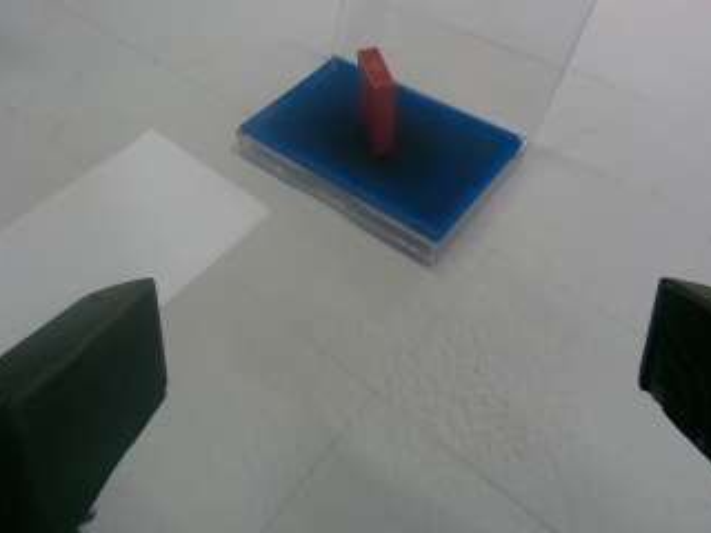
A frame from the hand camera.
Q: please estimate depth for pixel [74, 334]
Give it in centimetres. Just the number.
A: 7
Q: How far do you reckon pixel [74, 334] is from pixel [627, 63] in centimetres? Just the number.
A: 36
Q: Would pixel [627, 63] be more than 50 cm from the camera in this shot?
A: No
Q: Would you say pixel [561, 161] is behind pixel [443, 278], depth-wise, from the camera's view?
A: Yes
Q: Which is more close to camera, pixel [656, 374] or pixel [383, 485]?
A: pixel [656, 374]
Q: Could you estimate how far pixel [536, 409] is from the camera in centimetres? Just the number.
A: 19
